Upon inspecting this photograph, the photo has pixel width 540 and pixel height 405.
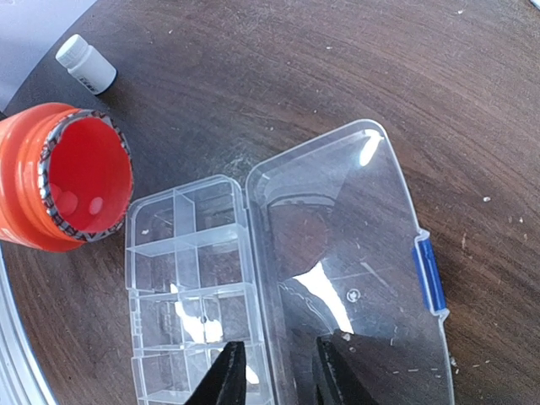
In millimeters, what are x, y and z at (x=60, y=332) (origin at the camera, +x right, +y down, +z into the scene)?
(-151, 93, 148)

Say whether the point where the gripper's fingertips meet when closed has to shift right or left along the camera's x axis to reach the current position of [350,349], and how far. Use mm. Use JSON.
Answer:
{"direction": "right", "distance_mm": 30}

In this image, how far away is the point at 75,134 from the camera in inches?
2.66

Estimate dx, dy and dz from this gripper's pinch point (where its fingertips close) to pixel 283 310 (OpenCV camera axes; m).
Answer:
(0.002, -0.007, 0.027)

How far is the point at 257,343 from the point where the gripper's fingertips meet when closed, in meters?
0.02

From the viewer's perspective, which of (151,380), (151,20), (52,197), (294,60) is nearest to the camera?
(52,197)

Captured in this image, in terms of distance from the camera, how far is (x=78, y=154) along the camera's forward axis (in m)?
0.07

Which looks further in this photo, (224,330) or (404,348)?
(224,330)

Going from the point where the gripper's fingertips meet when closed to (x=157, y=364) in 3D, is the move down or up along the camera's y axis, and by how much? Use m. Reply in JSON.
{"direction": "down", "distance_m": 0.030}

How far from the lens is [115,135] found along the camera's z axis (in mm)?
82

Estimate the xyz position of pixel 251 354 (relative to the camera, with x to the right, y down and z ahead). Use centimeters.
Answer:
(-1.0, 6.8, 11.3)

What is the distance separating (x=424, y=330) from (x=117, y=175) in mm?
131

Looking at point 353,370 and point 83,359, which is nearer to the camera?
point 353,370

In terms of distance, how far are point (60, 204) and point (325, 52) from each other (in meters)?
0.17

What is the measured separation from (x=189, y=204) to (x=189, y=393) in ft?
0.32

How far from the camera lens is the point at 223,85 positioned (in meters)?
0.18

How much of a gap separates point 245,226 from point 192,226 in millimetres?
30

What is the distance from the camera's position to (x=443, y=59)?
0.14 meters

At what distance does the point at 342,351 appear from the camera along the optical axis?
4.18 inches

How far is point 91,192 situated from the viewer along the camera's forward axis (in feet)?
0.25

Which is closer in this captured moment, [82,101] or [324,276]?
[324,276]

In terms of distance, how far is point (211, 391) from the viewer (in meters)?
0.06

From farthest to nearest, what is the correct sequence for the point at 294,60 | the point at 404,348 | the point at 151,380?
the point at 294,60 → the point at 151,380 → the point at 404,348

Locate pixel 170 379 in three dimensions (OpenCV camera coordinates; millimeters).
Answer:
(-52, 90, 119)

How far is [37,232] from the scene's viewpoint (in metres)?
0.06

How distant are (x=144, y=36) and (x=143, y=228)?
21.4 centimetres

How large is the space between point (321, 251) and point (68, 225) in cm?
9.9
